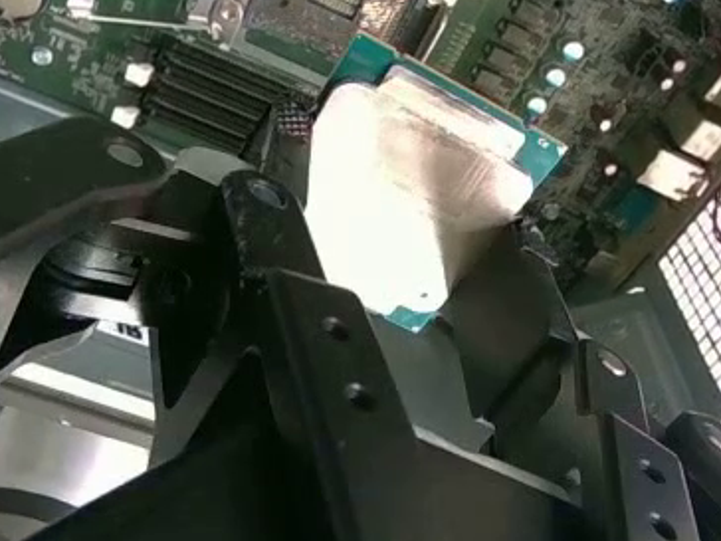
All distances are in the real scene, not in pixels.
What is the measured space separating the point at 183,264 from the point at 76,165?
0.067 ft

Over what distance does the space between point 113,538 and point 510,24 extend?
0.903 feet

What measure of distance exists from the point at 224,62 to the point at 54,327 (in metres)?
0.231

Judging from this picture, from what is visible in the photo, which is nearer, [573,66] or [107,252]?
[107,252]

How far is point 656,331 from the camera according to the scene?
1.011ft

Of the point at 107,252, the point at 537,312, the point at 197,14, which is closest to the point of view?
the point at 107,252

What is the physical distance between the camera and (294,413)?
7.6 cm

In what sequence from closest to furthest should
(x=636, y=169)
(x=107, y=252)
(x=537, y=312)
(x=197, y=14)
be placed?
(x=107, y=252)
(x=537, y=312)
(x=197, y=14)
(x=636, y=169)

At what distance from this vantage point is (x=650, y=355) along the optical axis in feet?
0.980

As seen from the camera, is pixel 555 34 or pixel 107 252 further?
pixel 555 34

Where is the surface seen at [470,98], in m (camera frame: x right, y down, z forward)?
(0.020, -0.032, 0.144)

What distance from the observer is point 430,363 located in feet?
1.028

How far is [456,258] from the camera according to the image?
148 millimetres

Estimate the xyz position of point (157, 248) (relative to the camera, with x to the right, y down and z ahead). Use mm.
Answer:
(-27, -3, 105)

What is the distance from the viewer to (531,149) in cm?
14.8

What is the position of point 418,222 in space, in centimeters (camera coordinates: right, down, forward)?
(1.1, -0.9, 14.5)

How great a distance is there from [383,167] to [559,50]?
197 mm

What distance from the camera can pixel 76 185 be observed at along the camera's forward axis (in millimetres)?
93

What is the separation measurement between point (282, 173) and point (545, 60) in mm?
216

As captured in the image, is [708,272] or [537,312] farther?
[708,272]

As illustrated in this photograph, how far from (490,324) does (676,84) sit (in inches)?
8.88

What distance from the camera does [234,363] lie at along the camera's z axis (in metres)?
0.092

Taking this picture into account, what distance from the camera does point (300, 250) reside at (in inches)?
4.05
